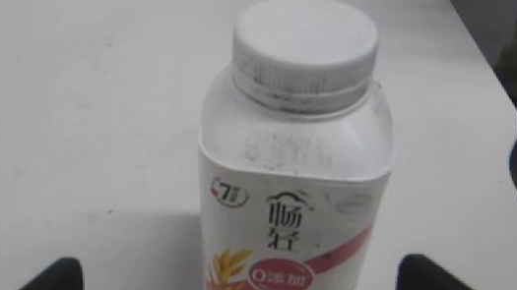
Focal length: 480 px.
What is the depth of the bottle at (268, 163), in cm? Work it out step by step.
Actual size: about 5.1 cm
Endpoints: (200, 154), (386, 181)
Size in pixels = sqrt((386 - 200)^2 + (181 - 154)^2) = 188 px
Depth = focal length * actual size / size in pixels = 480 * 5.1 / 188 = 13.0 cm
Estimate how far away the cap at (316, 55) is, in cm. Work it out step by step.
Actual size: about 3.7 cm
Endpoints: (234, 44), (373, 64)
Size in pixels = sqrt((373 - 234)^2 + (64 - 44)^2) = 140 px
Depth = focal length * actual size / size in pixels = 480 * 3.7 / 140 = 12.7 cm
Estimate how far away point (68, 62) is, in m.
0.328
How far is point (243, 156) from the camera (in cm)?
12.8
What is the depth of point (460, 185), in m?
0.245
